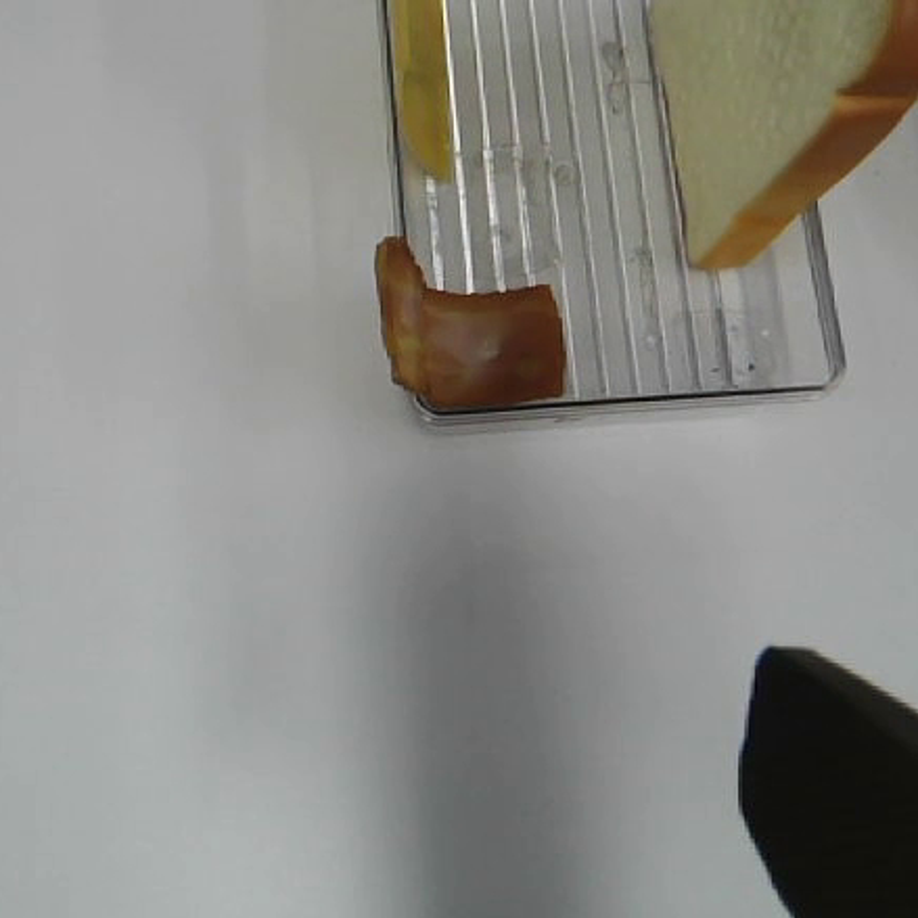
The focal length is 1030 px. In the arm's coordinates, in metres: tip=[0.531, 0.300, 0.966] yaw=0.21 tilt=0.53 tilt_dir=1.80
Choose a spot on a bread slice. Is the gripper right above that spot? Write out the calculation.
Bread slice: at (783, 88)
Going straight down, the gripper lands at: (338, 666)
Offset right in the picture ~ 0.125 m
Offset up in the picture ~ 0.170 m
Picture right, in the arm's axes = (cos(yaw), sin(yaw)) = (cos(0.21), sin(0.21)) = (0.978, 0.208)
Picture up, in the arm's axes = (-sin(yaw), cos(yaw)) = (-0.208, 0.978)
Move = offset right * picture right + offset up * picture up = 0.125 * (0.978, 0.208) + 0.170 * (-0.208, 0.978) = (0.087, 0.192) m
Goal = tip + move = (0.531, 0.300) + (0.087, 0.192) = (0.618, 0.492) m
Length of the move = sqrt(0.087**2 + 0.192**2) = 0.211 m
Lined up (within 0.02 m)? 0.211 >= 0.02, so no
